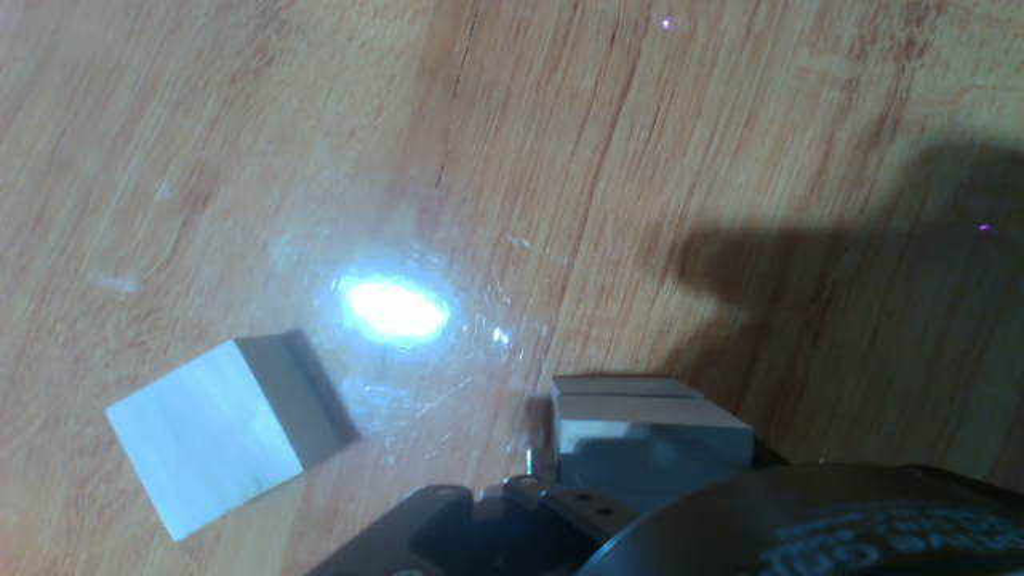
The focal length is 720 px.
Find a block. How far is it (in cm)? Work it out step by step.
Position in the image: (221, 429)
Edge pixels: (187, 363), (259, 493)
Size in the image = √((259 - 187)² + (493 - 363)²) = 149 px
Actual size ≈ 4.9 cm
Depth = focal length × actual size / size in the image = 720 × 4.9 / 149 = 23.7 cm
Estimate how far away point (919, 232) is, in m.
0.288
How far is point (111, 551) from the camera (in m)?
0.288
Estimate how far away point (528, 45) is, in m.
0.289
